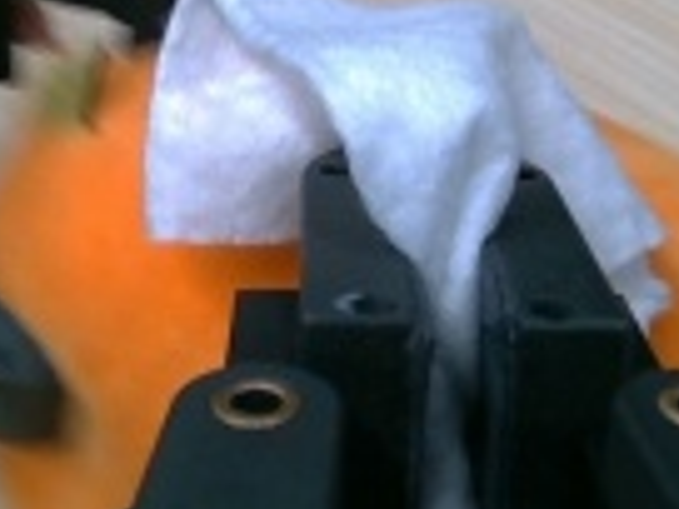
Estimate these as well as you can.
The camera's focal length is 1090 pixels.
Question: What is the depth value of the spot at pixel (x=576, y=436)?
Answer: 7.8cm

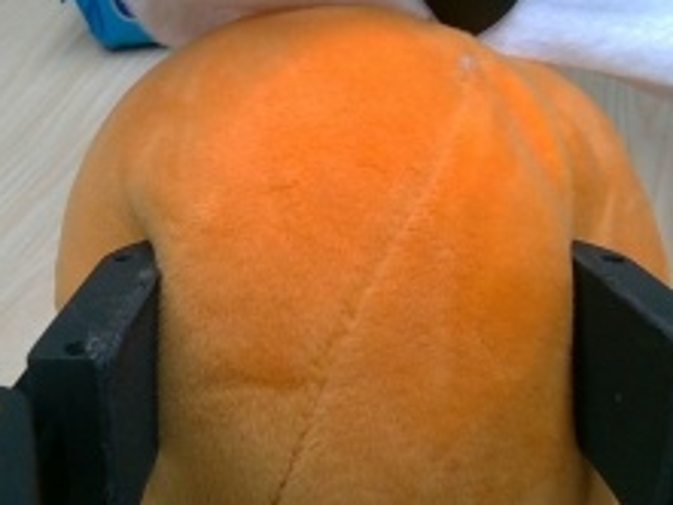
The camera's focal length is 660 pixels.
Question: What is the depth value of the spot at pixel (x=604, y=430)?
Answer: 8.0cm

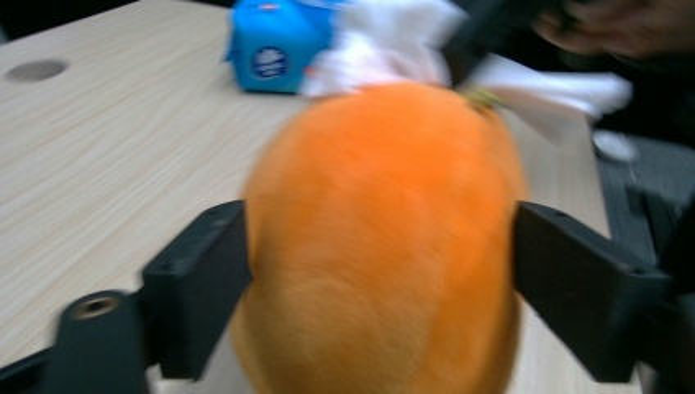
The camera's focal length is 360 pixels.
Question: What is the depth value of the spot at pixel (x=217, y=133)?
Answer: 28.7cm

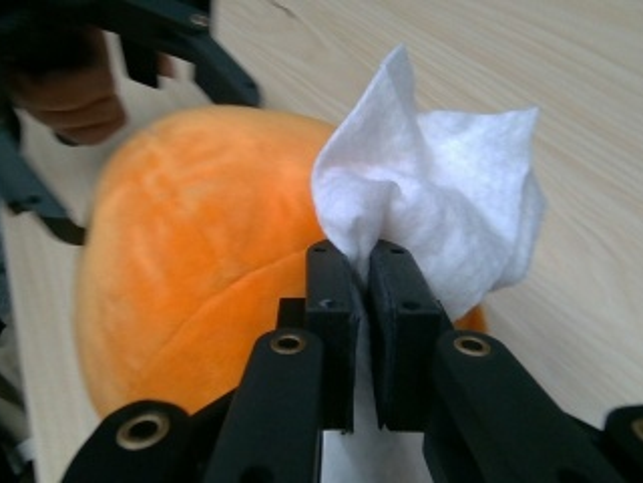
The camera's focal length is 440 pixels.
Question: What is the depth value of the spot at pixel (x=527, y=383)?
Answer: 5.9cm

